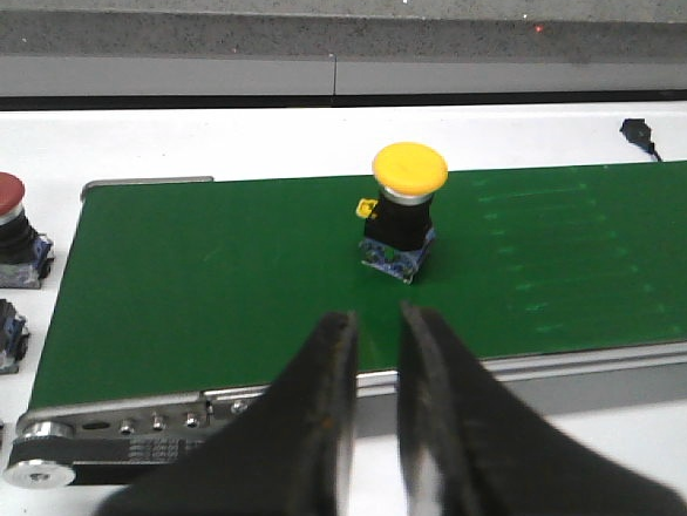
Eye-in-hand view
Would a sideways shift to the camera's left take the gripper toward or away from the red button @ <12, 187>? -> Toward
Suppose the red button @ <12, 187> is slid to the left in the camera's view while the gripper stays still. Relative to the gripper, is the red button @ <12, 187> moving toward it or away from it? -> Away from it
